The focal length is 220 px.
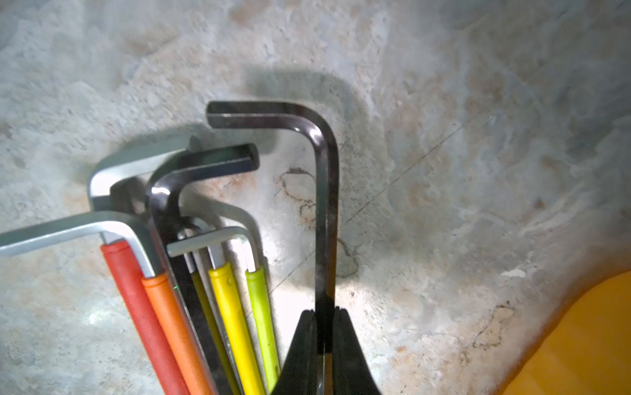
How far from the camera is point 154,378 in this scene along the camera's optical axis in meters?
0.124

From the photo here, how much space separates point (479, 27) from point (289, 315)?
0.143 metres

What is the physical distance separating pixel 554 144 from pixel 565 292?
69mm

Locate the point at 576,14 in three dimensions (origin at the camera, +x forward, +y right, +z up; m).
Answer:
(0.083, 0.098, 0.063)

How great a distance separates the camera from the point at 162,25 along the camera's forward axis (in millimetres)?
84

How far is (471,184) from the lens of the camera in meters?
0.098

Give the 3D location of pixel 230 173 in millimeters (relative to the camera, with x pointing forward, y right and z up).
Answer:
(91, -36, 8)

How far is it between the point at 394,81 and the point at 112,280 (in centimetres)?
15.8

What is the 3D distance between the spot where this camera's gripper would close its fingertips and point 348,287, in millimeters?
22

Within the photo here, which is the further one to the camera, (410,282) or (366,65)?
(410,282)

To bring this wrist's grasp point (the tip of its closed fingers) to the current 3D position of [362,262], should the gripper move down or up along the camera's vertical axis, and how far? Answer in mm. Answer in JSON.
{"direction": "up", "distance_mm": 21}

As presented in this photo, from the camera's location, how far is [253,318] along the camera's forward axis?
0.377 ft

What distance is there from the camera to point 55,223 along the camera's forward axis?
8.1cm

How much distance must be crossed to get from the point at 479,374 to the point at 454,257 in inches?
2.65

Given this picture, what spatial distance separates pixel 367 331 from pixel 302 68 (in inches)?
4.75

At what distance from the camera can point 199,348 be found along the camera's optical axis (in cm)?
10.7

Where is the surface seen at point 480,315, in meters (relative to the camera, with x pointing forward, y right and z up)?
(0.111, 0.082, -0.056)

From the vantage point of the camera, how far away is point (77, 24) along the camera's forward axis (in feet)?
0.278

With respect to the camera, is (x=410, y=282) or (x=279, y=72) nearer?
(x=279, y=72)

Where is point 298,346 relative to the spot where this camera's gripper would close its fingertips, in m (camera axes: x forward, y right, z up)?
(-0.022, -0.007, 0.004)

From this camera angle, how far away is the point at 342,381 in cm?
6.1

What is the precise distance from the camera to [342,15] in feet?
0.274

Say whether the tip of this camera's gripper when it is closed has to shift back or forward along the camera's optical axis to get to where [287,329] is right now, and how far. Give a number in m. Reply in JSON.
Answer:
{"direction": "forward", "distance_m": 0.021}

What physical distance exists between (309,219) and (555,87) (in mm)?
112
